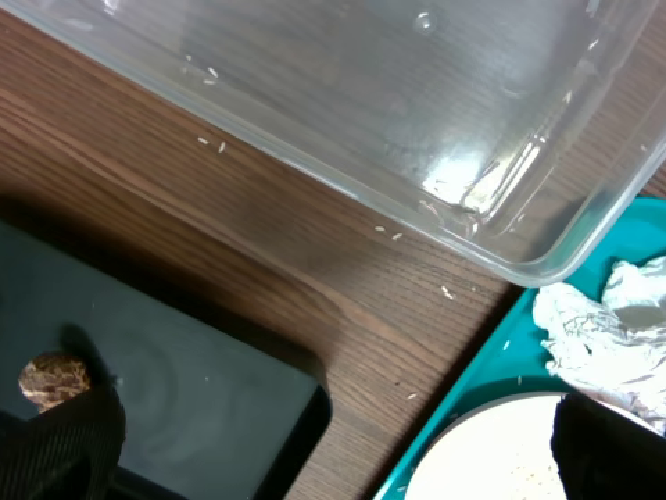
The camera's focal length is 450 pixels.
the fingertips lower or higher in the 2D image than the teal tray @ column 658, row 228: lower
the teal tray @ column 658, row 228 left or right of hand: right
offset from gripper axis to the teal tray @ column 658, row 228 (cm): right 18.9 / down 3.2
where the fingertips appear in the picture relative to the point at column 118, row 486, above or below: above
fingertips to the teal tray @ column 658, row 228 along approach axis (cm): 17.3
